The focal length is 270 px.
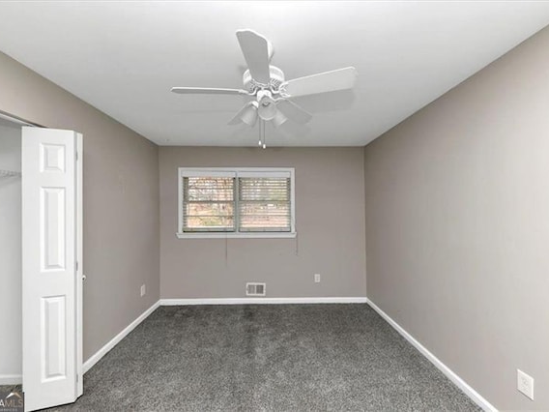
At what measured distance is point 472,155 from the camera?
2040mm

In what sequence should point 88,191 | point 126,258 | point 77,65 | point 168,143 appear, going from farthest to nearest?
1. point 168,143
2. point 126,258
3. point 88,191
4. point 77,65

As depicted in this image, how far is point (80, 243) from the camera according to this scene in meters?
2.09

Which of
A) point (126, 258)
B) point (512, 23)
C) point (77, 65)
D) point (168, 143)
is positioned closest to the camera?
point (512, 23)

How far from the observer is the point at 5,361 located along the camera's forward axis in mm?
2211

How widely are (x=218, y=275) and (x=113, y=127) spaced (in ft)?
7.98

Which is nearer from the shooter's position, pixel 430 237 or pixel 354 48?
pixel 354 48

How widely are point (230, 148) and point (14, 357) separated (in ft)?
10.6

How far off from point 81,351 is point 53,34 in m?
2.18

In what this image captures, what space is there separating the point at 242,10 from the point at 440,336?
289 cm

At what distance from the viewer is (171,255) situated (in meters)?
4.15

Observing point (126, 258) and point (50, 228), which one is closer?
point (50, 228)

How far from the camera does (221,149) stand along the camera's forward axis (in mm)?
4169

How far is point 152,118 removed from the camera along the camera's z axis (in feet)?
9.51

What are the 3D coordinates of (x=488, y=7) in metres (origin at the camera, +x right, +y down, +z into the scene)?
(1.05, -0.97, 1.33)

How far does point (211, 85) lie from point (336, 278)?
328 cm

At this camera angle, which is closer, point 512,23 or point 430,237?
point 512,23

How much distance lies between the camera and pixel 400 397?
2073 mm

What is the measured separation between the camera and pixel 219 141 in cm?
383

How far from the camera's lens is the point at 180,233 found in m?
4.12

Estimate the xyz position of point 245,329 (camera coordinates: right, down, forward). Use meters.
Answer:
(-0.34, 1.47, 3.24)

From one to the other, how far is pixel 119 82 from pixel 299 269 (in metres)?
3.26

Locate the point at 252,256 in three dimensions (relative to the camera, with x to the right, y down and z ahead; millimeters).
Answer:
(-334, 781, 4186)
